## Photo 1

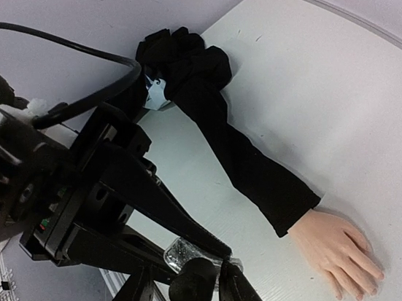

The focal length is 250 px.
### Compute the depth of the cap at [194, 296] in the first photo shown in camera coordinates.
~7.5 cm.

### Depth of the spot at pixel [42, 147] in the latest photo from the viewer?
~6.1 cm.

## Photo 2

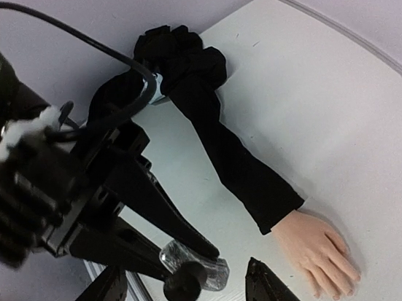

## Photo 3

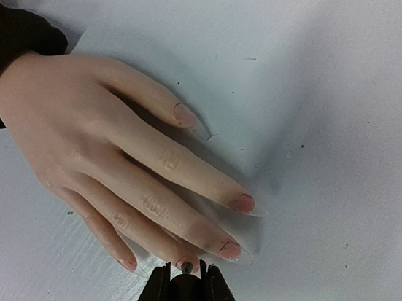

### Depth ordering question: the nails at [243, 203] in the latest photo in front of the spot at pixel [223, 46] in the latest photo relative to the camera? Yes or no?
Yes.

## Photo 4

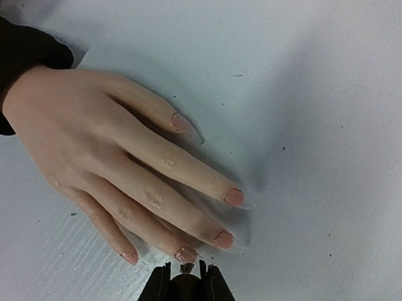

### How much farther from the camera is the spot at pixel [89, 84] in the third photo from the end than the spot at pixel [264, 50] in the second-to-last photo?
45.7 cm.

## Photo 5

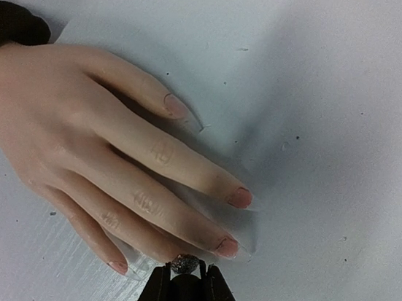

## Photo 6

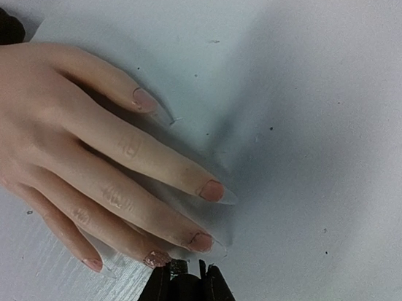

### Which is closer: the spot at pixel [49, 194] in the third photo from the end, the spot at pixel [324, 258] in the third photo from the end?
The spot at pixel [324, 258] in the third photo from the end.

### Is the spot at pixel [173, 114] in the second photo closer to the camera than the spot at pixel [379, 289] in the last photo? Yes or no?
No.

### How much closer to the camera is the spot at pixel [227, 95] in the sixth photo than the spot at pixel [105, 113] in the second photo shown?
43.7 cm.

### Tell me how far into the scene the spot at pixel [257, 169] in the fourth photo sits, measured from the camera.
~15.3 cm.

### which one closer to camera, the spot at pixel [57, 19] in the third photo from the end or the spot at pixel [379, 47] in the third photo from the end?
The spot at pixel [379, 47] in the third photo from the end.

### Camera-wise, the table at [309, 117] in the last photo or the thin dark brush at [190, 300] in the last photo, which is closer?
The thin dark brush.

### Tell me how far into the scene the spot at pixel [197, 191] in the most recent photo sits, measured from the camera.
~10.9 cm.

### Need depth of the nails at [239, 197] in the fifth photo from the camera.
~11.1 cm.

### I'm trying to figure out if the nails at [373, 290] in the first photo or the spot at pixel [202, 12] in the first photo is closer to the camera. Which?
The nails at [373, 290] in the first photo.

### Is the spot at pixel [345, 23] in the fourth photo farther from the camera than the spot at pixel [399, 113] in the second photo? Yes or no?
No.

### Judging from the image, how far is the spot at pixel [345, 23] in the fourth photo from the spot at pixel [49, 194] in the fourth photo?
~27.5 cm.

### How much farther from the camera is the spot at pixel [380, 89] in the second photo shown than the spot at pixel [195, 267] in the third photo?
31.5 cm.

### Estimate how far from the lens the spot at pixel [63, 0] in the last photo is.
~14.2 cm.

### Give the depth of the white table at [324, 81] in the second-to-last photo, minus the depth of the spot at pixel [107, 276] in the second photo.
5.5 cm.

